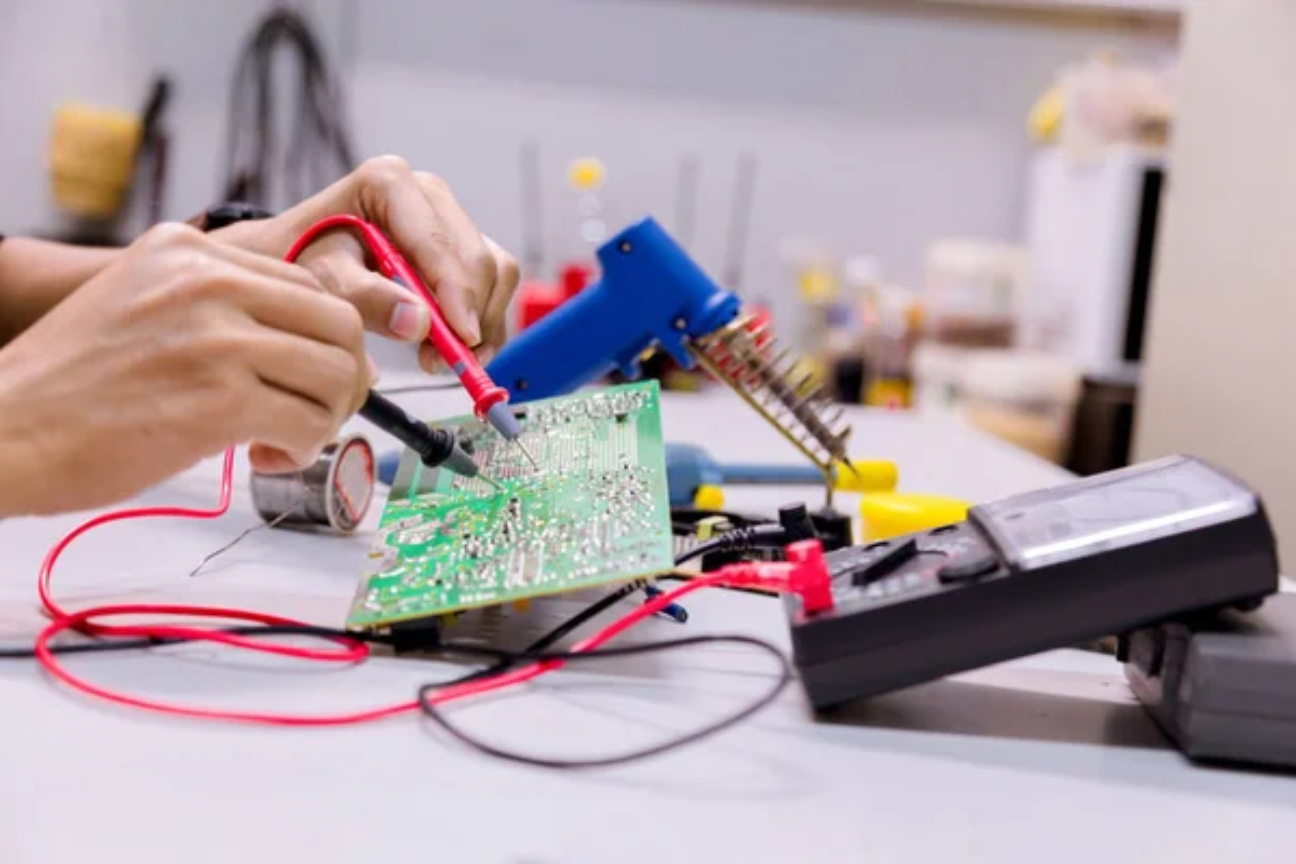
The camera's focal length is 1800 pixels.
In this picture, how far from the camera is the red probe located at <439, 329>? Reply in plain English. Its depth is about 59.2 centimetres.
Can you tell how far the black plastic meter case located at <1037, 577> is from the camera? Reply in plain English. Close to 49.2 centimetres.
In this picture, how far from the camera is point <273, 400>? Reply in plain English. 51.2 centimetres or so.
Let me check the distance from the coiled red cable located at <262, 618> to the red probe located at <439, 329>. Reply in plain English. About 11.0 centimetres, straight-line.
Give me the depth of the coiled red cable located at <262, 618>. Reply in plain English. 56.0 centimetres or so.
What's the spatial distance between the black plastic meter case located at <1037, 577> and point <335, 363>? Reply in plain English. They're about 20.6 centimetres apart.
